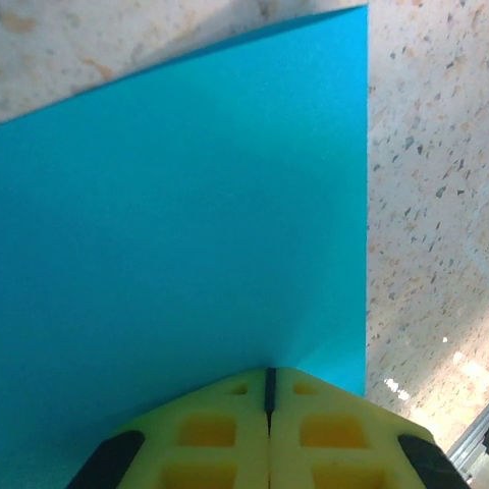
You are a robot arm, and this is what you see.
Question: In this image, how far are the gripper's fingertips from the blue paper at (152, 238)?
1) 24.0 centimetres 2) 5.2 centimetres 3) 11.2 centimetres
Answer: 2

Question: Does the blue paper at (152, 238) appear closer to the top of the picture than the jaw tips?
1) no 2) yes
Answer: 2

